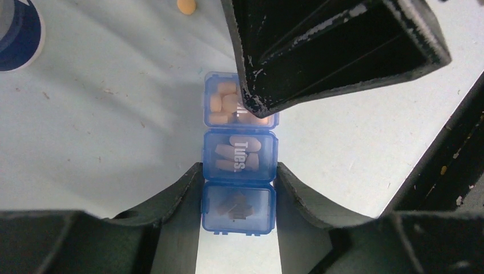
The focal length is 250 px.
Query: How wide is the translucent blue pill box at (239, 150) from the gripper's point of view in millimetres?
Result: Approximately 27 mm
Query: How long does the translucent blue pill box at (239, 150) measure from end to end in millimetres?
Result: Approximately 39 mm
